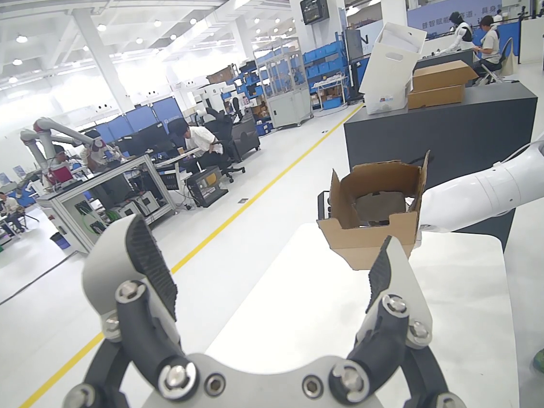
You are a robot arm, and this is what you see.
### width of the tilted white box (inches)?
8

### How long does the tilted white box measure from end to end (inches)?
16

